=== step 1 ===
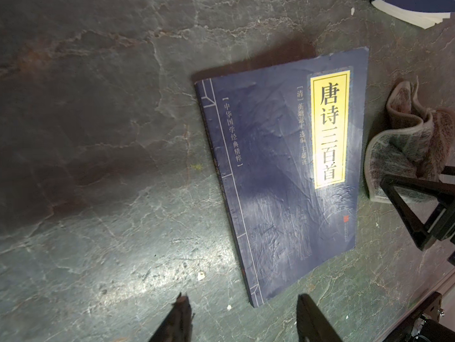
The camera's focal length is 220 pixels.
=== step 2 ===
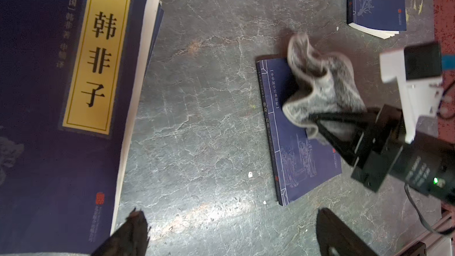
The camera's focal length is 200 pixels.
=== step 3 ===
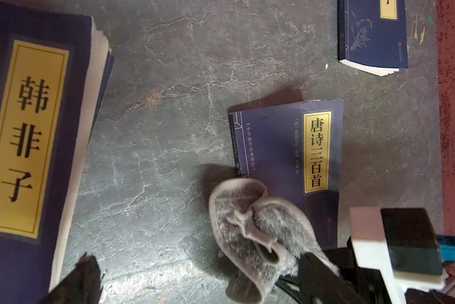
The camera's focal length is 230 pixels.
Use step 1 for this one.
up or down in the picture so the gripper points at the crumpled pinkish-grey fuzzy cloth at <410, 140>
Up, toward the crumpled pinkish-grey fuzzy cloth at <410, 140>.
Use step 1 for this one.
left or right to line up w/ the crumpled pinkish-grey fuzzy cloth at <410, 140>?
Right for the crumpled pinkish-grey fuzzy cloth at <410, 140>.
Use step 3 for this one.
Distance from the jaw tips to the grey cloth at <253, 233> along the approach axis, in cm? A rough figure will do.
Estimated 8 centimetres.
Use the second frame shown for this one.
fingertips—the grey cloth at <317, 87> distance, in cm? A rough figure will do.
The fingertips are 20 centimetres from the grey cloth at <317, 87>.
